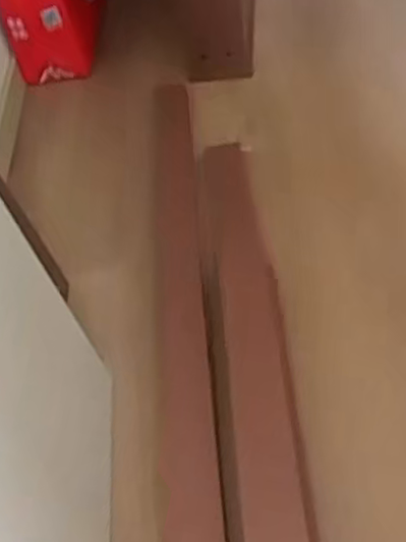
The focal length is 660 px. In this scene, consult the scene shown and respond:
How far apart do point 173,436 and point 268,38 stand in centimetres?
109.4

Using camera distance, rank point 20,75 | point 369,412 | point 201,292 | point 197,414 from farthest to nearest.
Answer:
point 20,75
point 201,292
point 197,414
point 369,412

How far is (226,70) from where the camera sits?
4.426ft

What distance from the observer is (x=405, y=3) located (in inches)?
55.73

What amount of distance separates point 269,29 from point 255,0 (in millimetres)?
75

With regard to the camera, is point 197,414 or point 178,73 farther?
point 178,73

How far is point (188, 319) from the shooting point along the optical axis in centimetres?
89.1

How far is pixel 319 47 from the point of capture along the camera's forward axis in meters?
1.551

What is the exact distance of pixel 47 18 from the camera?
1.387 metres

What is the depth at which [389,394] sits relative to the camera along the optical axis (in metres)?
0.725

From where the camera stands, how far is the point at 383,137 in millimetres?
1552

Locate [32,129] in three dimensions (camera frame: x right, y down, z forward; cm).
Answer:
(-36.0, -29.8, 142.7)

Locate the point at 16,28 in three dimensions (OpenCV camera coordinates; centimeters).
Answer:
(-38.5, -50.3, 140.0)

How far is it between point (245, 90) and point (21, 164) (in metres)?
0.490

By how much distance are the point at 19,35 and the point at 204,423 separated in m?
0.970

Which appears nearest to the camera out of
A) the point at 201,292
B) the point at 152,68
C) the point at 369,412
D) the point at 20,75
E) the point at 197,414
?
the point at 369,412

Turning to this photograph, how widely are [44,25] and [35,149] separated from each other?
254 millimetres

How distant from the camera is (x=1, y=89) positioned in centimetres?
140.5

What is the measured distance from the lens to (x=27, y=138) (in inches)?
55.51

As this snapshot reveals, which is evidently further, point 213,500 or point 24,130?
point 24,130

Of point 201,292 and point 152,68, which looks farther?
point 152,68

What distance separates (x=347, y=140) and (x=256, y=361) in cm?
93.5

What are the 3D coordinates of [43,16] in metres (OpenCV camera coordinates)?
(-0.328, -0.523, 1.386)
